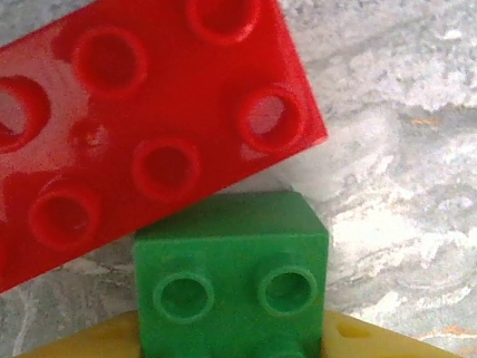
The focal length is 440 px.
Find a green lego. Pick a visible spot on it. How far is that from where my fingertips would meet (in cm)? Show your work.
Where the fingertips would meet: pixel (228, 337), depth ≈ 9.3 cm
Green lego: pixel (231, 271), depth ≈ 7.1 cm
Forward = object depth - fingertip depth = 7.1 - 9.3 = -2.2 cm
Right of the fingertips ≈ 0.0 cm
Down from the fingertips ≈ -1.9 cm
Straight-line distance = √(forward² + right² + down²) = √((-2.2)² + 0.0² + (-1.9)²) = 2.9 cm
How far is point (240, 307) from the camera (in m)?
0.07
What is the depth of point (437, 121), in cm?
8.8
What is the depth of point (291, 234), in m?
0.07
